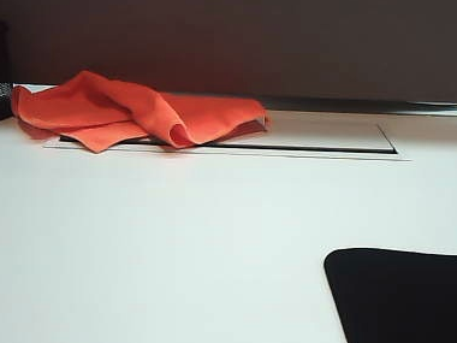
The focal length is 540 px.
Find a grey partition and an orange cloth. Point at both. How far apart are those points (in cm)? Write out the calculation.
Grey partition: at (278, 12), depth ≈ 64.9 cm
Orange cloth: at (135, 111), depth ≈ 61.6 cm
Offset in the image plane ≈ 20.4 cm
Depth offset = 64.9 − 61.6 = 3.3 cm
Distance = √(offset in the image plane² + depth offset²) = √(20.4² + 3.3²) = 20.7 cm
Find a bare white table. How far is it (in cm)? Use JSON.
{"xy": [99, 289], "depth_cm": 37.2}
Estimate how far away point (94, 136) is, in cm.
58.7
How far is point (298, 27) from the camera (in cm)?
65.9
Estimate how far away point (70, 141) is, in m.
0.590
